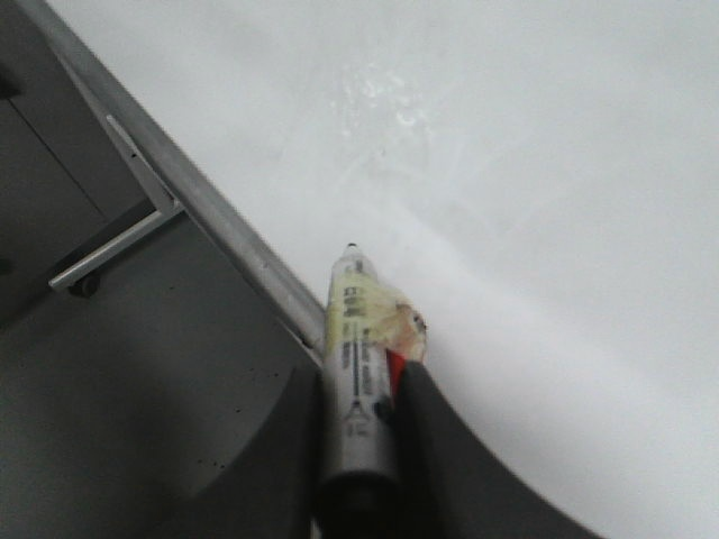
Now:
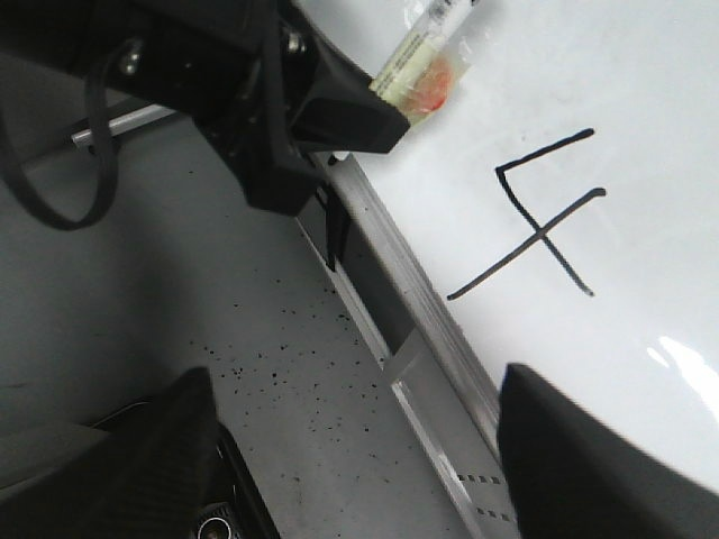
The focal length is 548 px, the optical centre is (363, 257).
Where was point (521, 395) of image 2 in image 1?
on the gripper
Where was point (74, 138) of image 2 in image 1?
[52, 283]
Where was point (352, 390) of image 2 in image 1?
hidden
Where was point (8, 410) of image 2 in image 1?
out of view
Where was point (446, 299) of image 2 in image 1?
hidden
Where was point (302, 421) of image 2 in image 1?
hidden
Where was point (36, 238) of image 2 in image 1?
[29, 391]
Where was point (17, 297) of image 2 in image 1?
[18, 455]
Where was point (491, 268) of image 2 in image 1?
hidden
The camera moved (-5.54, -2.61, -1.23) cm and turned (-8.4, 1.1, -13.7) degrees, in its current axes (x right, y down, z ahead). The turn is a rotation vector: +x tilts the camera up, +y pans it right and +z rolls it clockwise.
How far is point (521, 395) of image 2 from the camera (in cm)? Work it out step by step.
In image 1: it moves with the camera, so can't triangulate
Estimated depth ≈ 9.8 cm
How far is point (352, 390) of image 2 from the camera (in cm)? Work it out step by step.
In image 1: hidden, so can't triangulate
Estimated depth ≈ 111.7 cm
